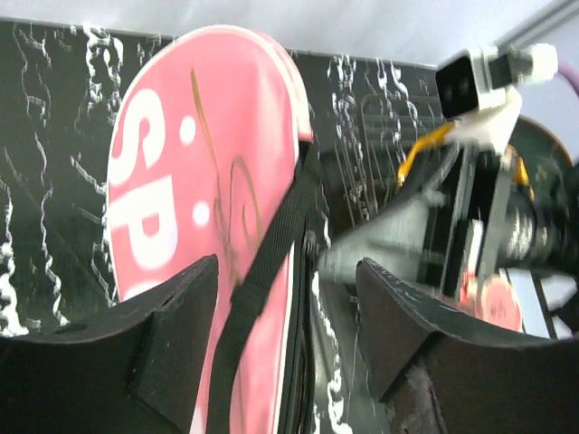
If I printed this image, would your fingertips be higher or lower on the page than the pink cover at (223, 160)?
lower

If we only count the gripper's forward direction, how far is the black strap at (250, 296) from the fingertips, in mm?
28

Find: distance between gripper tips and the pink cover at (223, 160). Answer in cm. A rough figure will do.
13

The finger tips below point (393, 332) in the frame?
no

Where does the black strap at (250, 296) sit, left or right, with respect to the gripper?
left

